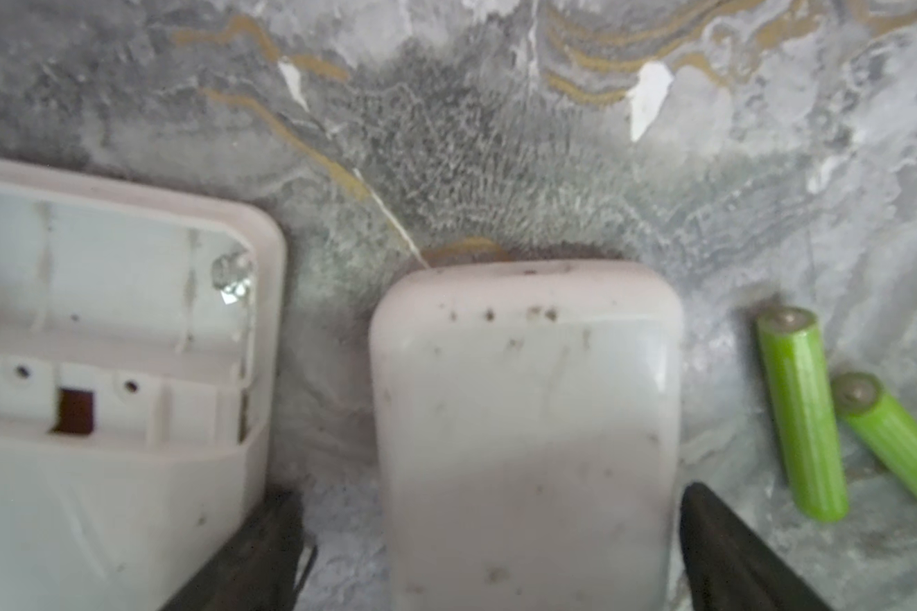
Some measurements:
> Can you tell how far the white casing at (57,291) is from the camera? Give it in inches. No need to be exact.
~3 in
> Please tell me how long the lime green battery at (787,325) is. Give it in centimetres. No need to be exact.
~4 cm
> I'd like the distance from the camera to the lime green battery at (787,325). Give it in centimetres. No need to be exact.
~9 cm
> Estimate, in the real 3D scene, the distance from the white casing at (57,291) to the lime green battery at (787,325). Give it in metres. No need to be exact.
~0.13 m
